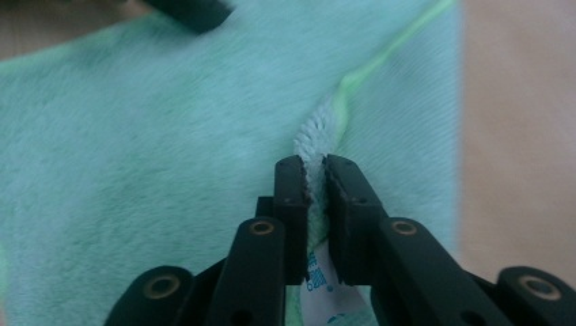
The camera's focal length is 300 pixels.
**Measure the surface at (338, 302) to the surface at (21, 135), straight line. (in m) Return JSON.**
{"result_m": 0.162}

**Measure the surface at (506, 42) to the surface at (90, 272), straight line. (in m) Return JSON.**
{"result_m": 0.223}

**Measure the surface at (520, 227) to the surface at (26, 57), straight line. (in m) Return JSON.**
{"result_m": 0.252}

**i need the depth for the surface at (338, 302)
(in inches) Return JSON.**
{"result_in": 3.5}

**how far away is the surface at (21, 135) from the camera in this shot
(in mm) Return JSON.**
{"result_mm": 140}

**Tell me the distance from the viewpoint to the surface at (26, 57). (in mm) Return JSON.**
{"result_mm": 157}

